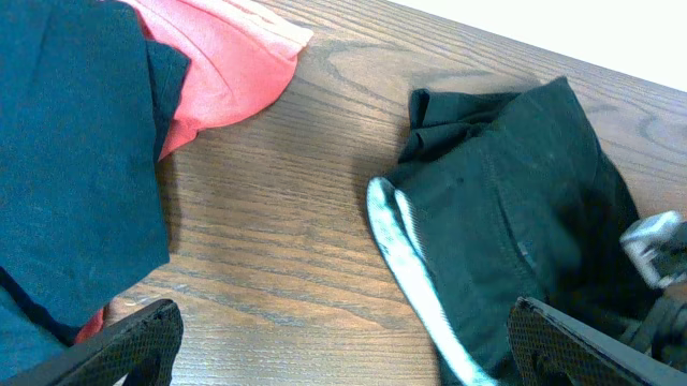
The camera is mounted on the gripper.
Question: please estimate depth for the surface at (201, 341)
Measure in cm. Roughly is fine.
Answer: approximately 24 cm

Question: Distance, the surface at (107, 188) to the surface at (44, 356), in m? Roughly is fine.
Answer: approximately 0.09 m

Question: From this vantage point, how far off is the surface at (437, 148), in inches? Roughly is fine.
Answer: approximately 13 in

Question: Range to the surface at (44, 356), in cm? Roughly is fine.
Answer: approximately 17 cm

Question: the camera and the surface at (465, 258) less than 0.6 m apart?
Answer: yes

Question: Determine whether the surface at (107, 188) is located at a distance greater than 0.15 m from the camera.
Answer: yes

